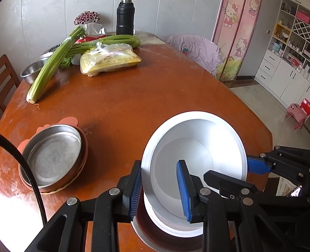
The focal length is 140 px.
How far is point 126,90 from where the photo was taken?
1.284 feet

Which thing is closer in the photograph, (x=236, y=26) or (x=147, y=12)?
(x=147, y=12)

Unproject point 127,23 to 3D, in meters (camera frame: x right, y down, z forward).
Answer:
(-0.158, -0.563, 0.626)

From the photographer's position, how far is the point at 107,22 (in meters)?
0.885

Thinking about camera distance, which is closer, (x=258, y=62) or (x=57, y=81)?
(x=57, y=81)

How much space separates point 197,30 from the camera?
4.093ft

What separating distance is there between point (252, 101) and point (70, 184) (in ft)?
7.992

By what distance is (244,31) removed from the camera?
1411 millimetres

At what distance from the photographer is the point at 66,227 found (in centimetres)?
4.5

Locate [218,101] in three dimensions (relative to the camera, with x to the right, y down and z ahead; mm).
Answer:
(189, -73, 396)

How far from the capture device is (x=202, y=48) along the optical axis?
1213 mm

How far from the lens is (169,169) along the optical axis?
0.153 meters

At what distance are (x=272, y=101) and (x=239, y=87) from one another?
0.792 m

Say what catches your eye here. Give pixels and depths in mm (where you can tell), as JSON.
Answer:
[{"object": "steel dish", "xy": [154, 241], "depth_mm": 122}, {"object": "round wooden table", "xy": [140, 94], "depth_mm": 380}, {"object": "steel pan", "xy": [51, 155], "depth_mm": 208}, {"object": "black flask", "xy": [125, 16], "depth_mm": 591}, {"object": "white bowl", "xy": [195, 151], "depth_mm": 164}, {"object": "small steel bowl", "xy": [31, 72]}]

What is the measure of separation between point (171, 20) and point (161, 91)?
3.721 ft

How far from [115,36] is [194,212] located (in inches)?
28.73

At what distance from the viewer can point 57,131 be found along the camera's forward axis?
24.0 centimetres

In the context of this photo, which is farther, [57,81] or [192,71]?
[192,71]
